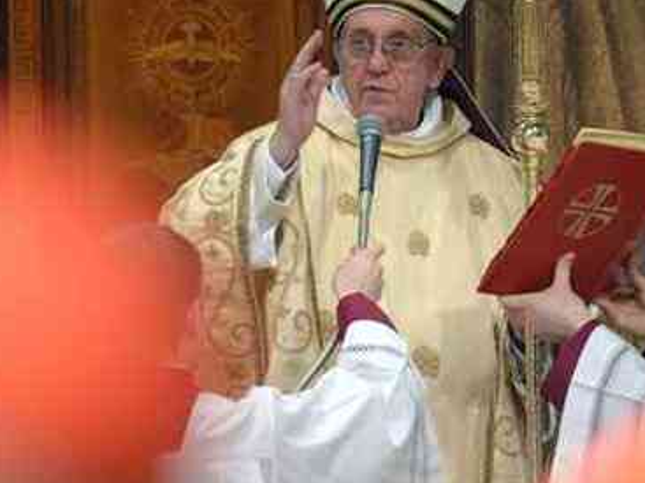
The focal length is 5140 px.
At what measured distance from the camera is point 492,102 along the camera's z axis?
16448mm

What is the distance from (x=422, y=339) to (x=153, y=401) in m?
4.11

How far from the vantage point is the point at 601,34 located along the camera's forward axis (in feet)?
54.4

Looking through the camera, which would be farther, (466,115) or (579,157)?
(466,115)

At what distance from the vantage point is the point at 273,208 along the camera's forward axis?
10812 millimetres

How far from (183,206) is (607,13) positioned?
19.0 feet

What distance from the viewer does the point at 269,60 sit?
54.3ft

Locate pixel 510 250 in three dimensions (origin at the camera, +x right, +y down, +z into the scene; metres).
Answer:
(0.36, 0.02, 9.94)

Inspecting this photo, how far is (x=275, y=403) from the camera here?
9.13m

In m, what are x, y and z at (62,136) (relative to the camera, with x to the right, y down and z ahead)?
(-0.82, -0.33, 16.22)

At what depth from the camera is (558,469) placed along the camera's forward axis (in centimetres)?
1006

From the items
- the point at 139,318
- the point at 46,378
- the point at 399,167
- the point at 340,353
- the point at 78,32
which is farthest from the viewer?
the point at 78,32

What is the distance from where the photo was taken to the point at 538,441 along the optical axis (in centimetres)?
1081

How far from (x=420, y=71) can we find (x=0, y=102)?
15.4ft

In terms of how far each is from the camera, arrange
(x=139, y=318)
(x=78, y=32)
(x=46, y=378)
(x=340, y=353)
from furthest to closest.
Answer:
(x=78, y=32), (x=340, y=353), (x=139, y=318), (x=46, y=378)

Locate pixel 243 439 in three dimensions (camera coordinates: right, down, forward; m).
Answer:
(-0.14, 0.35, 8.95)

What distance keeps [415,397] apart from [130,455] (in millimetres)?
3455

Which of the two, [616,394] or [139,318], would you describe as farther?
[616,394]

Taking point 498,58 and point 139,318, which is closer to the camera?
point 139,318

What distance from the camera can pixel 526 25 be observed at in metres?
10.6

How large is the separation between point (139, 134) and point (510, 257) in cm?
651

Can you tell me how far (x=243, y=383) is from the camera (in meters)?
11.0

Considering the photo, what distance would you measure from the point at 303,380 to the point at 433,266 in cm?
65
